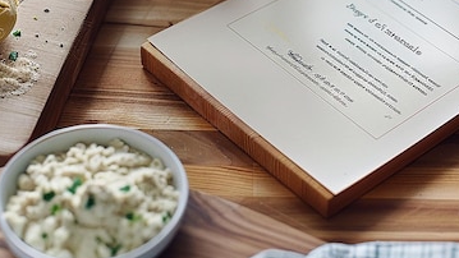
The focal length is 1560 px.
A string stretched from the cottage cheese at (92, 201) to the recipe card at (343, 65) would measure 189mm.
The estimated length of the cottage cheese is 85mm.
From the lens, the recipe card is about 874mm away.
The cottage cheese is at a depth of 750mm.
